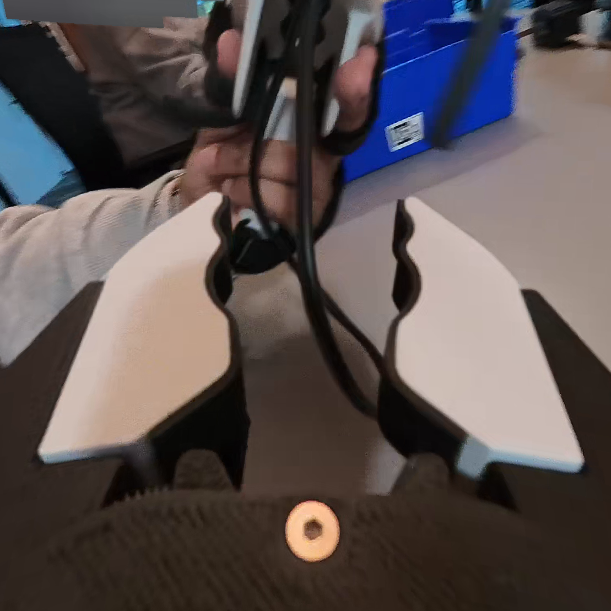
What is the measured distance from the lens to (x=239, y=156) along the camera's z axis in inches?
8.04

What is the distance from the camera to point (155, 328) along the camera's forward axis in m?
0.084

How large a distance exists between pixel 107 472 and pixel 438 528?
0.043 metres

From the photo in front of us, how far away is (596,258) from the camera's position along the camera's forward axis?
10.65 inches

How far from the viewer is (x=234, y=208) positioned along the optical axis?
222 millimetres

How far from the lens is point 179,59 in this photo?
91.5cm

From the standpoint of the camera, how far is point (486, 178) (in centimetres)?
38.6

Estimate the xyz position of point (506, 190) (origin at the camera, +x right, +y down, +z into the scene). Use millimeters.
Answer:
(171, -102, 361)

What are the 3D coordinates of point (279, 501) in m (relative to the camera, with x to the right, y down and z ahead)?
(-0.003, 0.022, 0.059)

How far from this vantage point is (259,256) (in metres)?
0.223

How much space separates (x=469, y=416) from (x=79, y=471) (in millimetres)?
56

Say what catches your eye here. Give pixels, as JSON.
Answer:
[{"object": "blue bin", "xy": [433, 85]}, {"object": "cable strand", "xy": [315, 303]}]

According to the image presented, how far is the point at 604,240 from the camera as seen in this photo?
0.279 meters

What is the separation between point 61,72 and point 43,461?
1.334 meters
